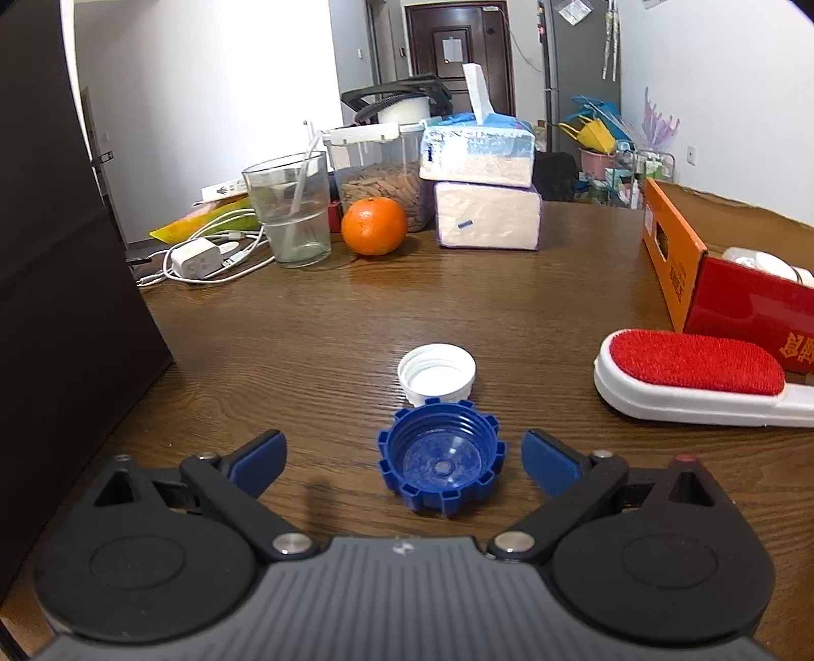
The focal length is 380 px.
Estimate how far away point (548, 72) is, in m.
2.155
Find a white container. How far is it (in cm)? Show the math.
Location: (433, 370)
Edges: (398, 378), (475, 369)
Apparent span = sqrt((475 - 398)^2 + (378 - 369)^2) = 78 px
Physical span: about 4.1 cm
Depth = focal length * physical span / apparent span = 380 * 4.1 / 78 = 20.0 cm
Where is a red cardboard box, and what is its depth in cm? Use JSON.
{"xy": [719, 297], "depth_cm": 17.7}
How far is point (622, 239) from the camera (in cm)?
36.5
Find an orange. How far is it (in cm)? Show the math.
Location: (374, 223)
Edges: (341, 226), (407, 226)
Apparent span = 407 - 341 = 66 px
Physical span: about 6.4 cm
Depth = focal length * physical span / apparent span = 380 * 6.4 / 66 = 36.8 cm
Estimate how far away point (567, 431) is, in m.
0.176
